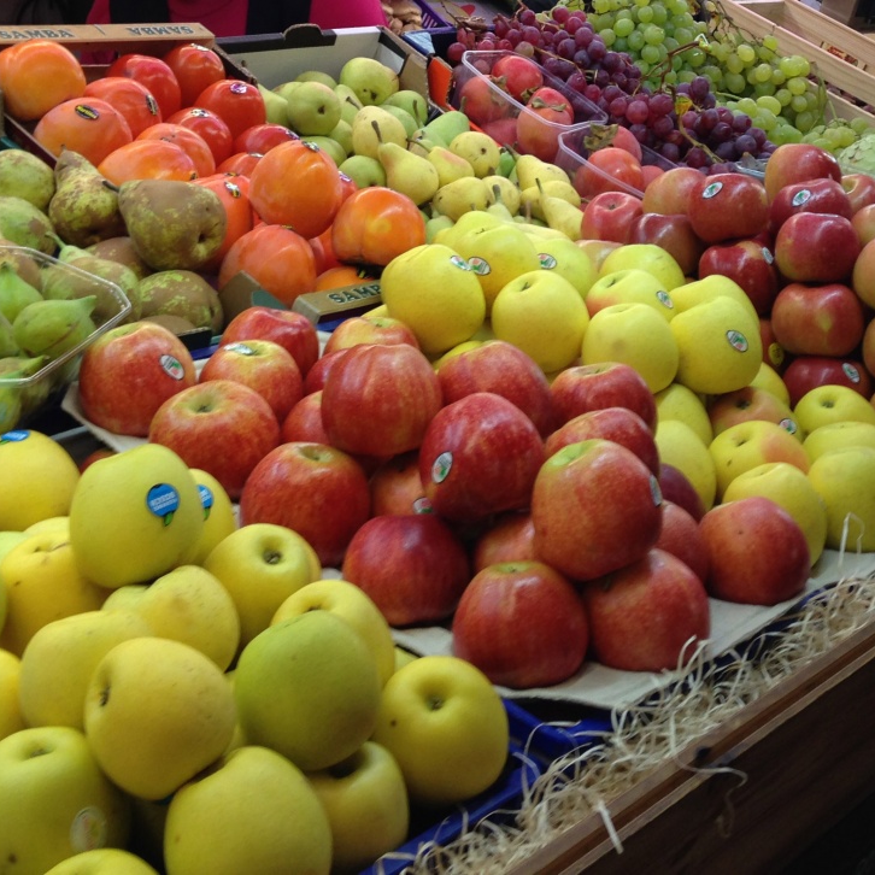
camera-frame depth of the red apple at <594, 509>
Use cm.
~71.6 centimeters.
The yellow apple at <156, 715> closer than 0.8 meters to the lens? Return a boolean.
True
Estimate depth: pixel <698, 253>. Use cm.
~110.1 centimeters.
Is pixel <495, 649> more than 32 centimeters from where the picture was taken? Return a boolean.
True
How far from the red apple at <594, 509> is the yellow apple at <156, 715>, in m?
~0.254 meters.
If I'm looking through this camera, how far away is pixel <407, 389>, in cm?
~79.4 centimeters.
